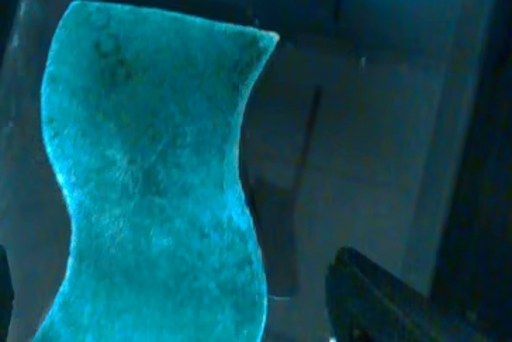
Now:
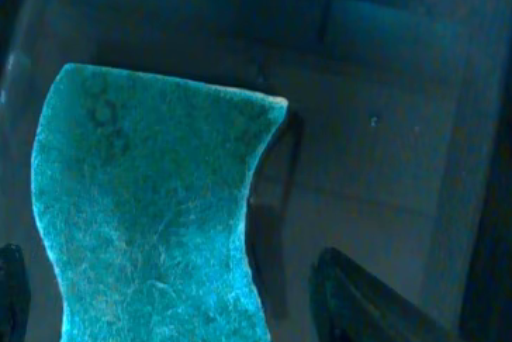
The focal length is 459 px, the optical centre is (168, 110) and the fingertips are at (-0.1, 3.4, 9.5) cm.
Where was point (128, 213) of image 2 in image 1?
[130, 135]
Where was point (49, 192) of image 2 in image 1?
[58, 119]
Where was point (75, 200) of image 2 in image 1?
[81, 126]
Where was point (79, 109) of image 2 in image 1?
[85, 41]
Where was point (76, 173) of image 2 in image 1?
[82, 101]
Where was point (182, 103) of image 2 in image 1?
[179, 35]
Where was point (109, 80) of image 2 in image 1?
[112, 15]
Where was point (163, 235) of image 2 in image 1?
[161, 155]
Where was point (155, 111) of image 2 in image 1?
[154, 43]
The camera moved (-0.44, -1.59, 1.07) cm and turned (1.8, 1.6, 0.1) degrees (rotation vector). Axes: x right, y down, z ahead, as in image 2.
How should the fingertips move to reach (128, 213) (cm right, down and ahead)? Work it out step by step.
In image 1: (130, 135)
Lens distortion: small
Without the rotation = (130, 135) rotated by (-1.8, -1.6, -0.1) degrees = (117, 150)
Shift in y = 150 − 213 = -63 px
Pixels from centre = 150 − 110 = 40 px
Depth = (focal length × move down − pixels from centre × move ahead) ÷ shift = (459 × (-1.59) − 40 × 1.07) ÷ (-63) = (-729.81 − 42.8) ÷ (-63) = -772.61 ÷ (-63) = 12.3 cm
Right of the camera = (x − centre x) × depth ÷ focal length = (128 − 168) × 12.3 ÷ 459 = -1.1 cm
Down from the camera = (y − centre y) × depth ÷ focal length = (213 − 110) × 12.3 ÷ 459 = 2.8 cm
Offset = (right, down, depth) − fingertips = (-1.1, 2.8, 12.3) − (-0.1, 3.4, 9.5) = (-1.0, -0.6, 2.8) cm
Between the fingers? no
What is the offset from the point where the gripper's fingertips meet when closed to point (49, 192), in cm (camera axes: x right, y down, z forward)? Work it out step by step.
In image 1: (58, 119)
Lens distortion: small
Without the rotation = (58, 119) rotated by (-1.8, -1.6, -0.1) degrees = (44, 134)
Shift in y = 134 − 192 = -58 px
Pixels from centre = 134 − 110 = 24 px
Depth = (focal length × move down − pixels from centre × move ahead) ÷ shift = (459 × (-1.59) − 24 × 1.07) ÷ (-58) = (-729.81 − 25.68) ÷ (-58) = -755.49 ÷ (-58) = 13.0 cm
Right of the camera = (x − centre x) × depth ÷ focal length = (49 − 168) × 13.0 ÷ 459 = -3.4 cm
Down from the camera = (y − centre y) × depth ÷ focal length = (192 − 110) × 13.0 ÷ 459 = 2.3 cm
Offset = (right, down, depth) − fingertips = (-3.4, 2.3, 13.0) − (-0.1, 3.4, 9.5) = (-3.3, -1.1, 3.5) cm
Between the fingers? no
